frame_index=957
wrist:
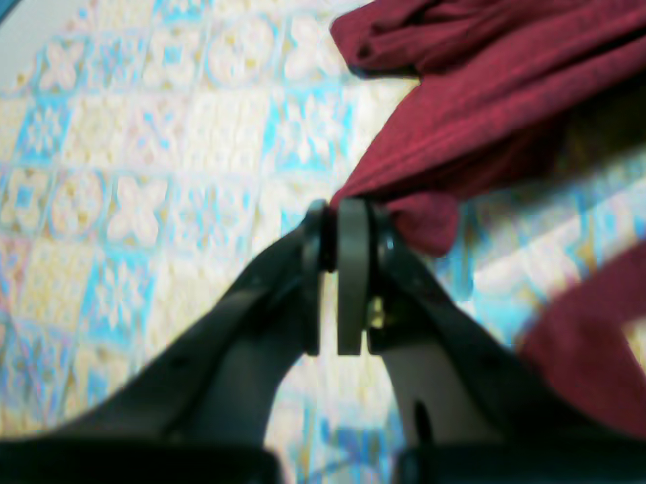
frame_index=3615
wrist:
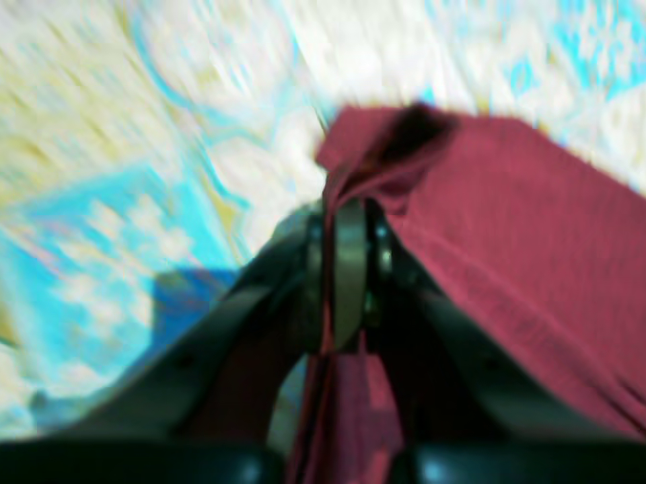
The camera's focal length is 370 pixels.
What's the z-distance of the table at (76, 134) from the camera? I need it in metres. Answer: 0.194
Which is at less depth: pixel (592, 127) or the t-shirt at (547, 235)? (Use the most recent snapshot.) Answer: t-shirt at (547, 235)
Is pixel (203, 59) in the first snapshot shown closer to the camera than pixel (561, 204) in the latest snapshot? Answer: No.
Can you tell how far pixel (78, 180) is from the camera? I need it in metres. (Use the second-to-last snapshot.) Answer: 0.429
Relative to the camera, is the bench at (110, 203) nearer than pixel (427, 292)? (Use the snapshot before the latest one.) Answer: No.
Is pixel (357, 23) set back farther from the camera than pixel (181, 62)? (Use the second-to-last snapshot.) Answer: No.
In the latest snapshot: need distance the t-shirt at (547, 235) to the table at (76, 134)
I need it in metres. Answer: 0.266
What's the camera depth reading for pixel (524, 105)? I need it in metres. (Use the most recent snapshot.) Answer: 0.242
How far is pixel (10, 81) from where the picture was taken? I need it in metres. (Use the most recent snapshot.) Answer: 0.192
